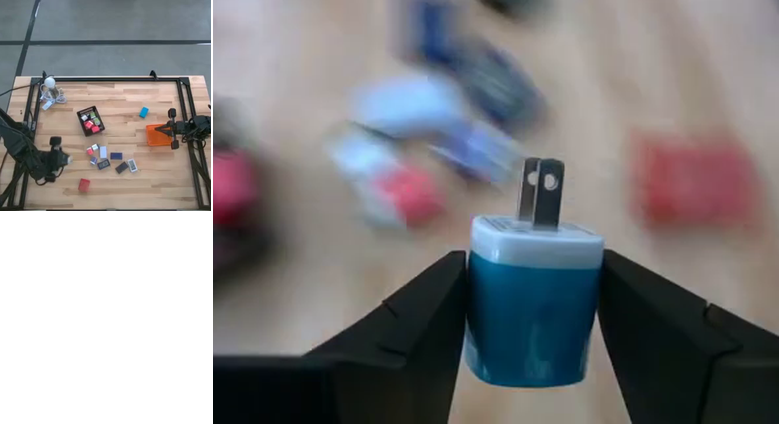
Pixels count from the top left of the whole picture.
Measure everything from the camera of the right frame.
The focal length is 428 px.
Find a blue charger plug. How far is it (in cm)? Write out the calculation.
Position in the image: (533, 306)
Edge pixels: (529, 386), (541, 159)
Size in the image = √((541 − 529)² + (386 − 159)²) = 227 px
Actual size ≈ 5.0 cm
Depth = focal length × actual size / size in the image = 428 × 5.0 / 227 = 9.4 cm
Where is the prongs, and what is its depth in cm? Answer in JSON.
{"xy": [542, 194], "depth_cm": 10.0}
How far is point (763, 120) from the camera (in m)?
0.268
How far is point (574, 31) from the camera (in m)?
0.318
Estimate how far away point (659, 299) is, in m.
0.076
